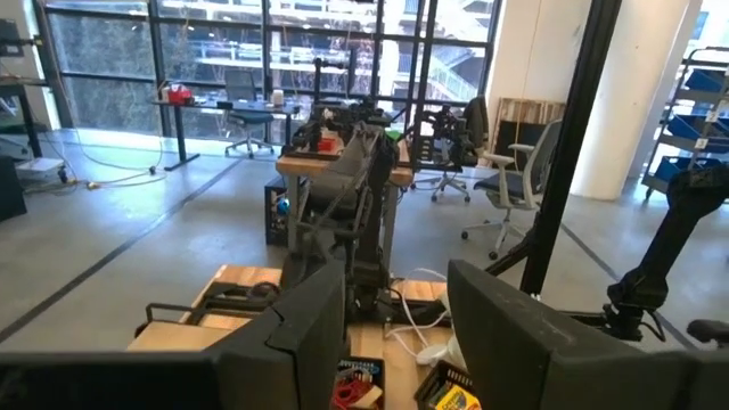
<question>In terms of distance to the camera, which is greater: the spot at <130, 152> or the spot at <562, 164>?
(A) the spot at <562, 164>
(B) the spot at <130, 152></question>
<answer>B</answer>
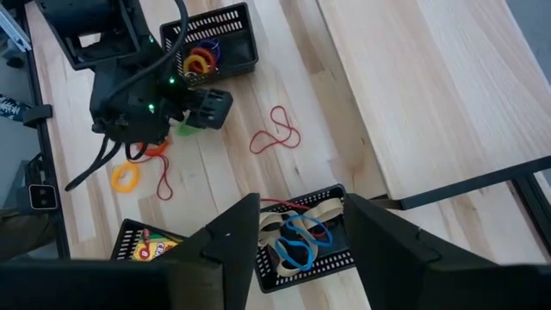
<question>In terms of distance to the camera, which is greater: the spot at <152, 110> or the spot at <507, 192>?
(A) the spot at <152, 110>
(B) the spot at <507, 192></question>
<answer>B</answer>
